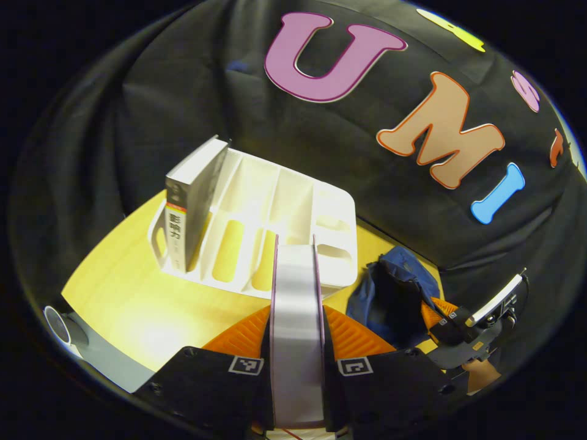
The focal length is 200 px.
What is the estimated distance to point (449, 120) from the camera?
0.973 ft

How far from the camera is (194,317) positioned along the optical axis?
0.29m

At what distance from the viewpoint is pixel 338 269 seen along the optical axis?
0.34 metres

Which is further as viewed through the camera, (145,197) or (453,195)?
(145,197)

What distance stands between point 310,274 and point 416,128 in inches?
18.08

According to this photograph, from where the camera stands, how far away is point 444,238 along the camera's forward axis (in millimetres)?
634

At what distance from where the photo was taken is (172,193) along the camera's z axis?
6.67 inches

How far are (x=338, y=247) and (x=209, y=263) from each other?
10.20 inches

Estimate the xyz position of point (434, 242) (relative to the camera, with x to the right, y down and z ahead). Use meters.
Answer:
(0.596, 0.105, 0.670)

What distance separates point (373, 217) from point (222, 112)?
0.62 meters

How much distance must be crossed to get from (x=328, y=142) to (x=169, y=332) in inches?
23.34

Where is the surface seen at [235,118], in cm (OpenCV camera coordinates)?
(-16.8, -32.7, 47.2)

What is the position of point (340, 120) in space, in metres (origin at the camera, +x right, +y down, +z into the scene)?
(0.111, -0.270, 0.402)

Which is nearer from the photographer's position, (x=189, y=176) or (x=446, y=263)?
(x=189, y=176)

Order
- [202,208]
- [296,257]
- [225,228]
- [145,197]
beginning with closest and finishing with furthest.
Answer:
[296,257] → [202,208] → [225,228] → [145,197]

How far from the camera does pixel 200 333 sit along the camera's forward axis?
269 mm

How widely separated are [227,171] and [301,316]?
1.177ft

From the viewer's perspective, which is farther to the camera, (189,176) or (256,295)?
(256,295)

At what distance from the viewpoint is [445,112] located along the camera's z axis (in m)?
0.28

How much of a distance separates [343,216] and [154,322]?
0.45m

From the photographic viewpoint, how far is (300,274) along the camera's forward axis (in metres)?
0.14

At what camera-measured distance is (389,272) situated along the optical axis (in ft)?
1.36

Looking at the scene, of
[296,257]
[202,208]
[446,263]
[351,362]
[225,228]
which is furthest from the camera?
[446,263]
